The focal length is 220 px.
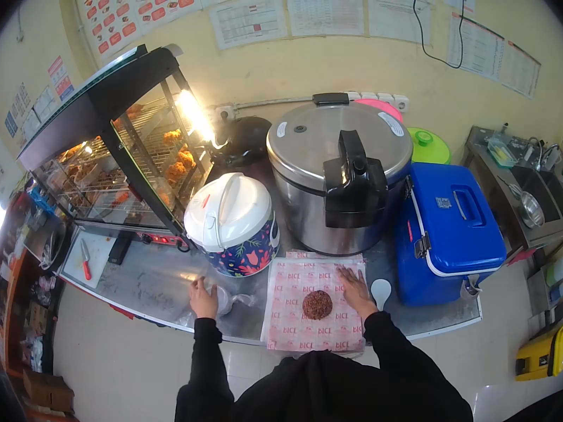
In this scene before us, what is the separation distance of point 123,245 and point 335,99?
1.006 meters

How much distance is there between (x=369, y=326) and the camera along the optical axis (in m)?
0.443

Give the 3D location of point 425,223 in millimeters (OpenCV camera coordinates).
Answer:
(307, 28, 389)

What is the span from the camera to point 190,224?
21.48 inches

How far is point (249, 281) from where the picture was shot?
65.3 cm

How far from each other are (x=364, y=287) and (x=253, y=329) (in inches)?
12.84

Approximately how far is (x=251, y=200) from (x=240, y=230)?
0.082m

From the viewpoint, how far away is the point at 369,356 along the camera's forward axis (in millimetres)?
412

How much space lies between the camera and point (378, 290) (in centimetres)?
55.3

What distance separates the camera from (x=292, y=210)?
1.967 ft

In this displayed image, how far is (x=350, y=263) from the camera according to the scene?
0.642 meters

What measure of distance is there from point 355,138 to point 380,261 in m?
0.431

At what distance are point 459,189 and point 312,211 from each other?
41.1 cm

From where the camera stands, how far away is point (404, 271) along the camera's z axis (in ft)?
1.682

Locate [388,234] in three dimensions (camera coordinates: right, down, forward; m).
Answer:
(0.356, 0.079, 0.659)

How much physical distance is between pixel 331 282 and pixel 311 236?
15.3 cm

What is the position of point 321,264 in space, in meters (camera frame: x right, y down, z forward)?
(0.123, 0.166, 0.652)

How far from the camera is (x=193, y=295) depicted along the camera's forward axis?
1.613 feet
